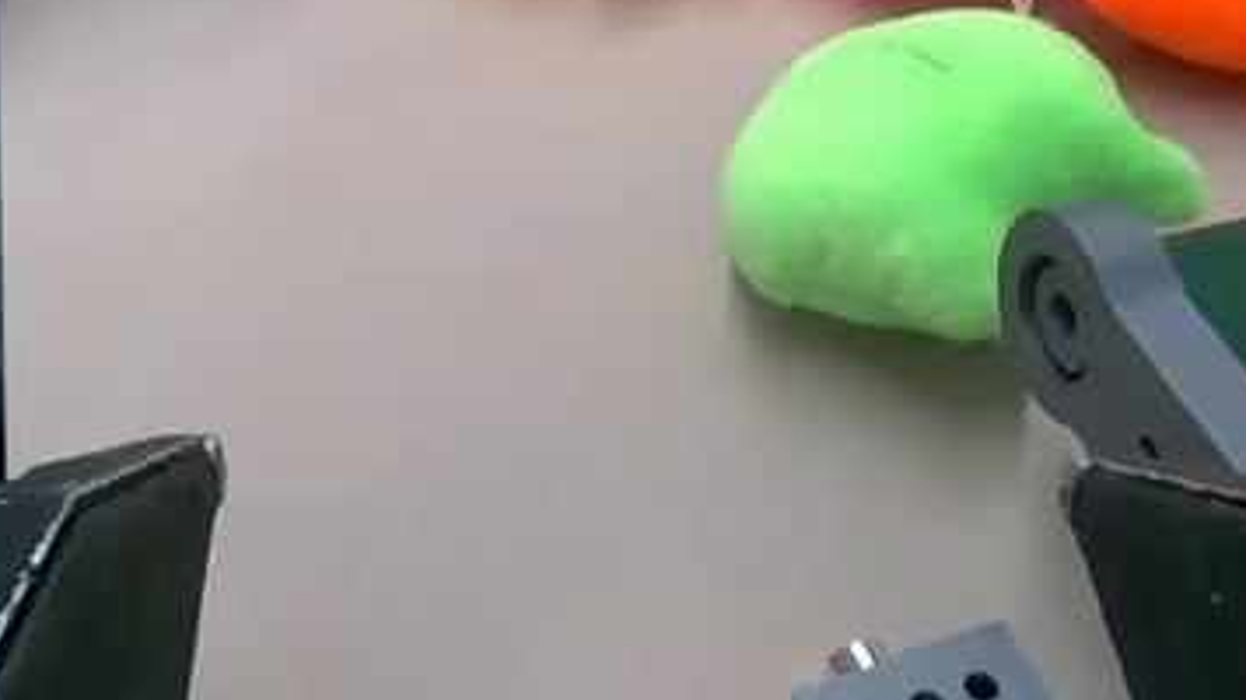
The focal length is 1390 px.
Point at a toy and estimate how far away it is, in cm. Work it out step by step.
Position in the image: (883, 169)
Edge pixels: (751, 283), (1106, 72)
Apparent span = √((1106 - 751)² + (283 - 72)²) = 413 px
Actual span ≈ 9.0 cm
Depth = focal length · actual span / apparent span = 1390 · 9.0 / 413 = 30.3 cm
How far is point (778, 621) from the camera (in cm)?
26.7
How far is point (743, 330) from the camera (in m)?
0.321
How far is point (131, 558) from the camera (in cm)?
8.1
